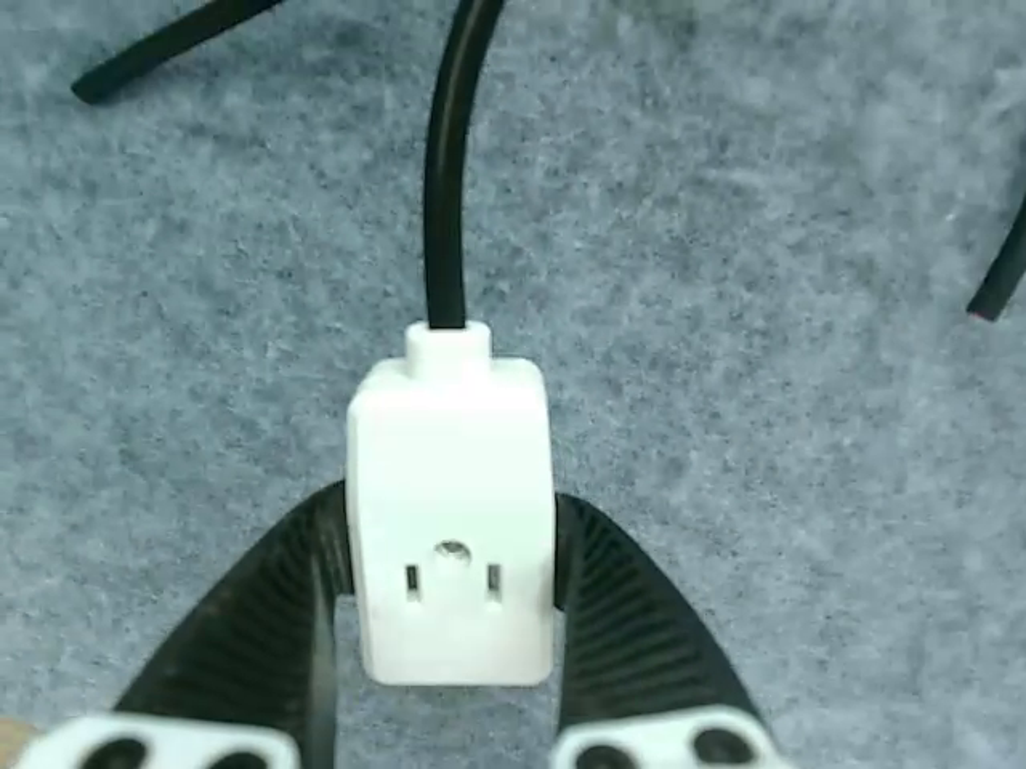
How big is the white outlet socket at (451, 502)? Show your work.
Real size: about 5.8 cm
Endpoints: (451, 330), (451, 684)
Apparent size = 684 - 330 = 354 px
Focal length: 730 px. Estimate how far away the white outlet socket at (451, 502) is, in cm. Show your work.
Distance = focal length * real size / apparent size = 730 * 5.8 / 354 = 12.0 cm
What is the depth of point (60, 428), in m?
0.185
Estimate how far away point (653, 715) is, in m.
0.082
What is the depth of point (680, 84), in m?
0.147
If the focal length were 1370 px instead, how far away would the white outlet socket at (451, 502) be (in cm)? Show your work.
Distance = focal length * real size / apparent size = 1370 * 5.8 / 354 = 22.4 cm
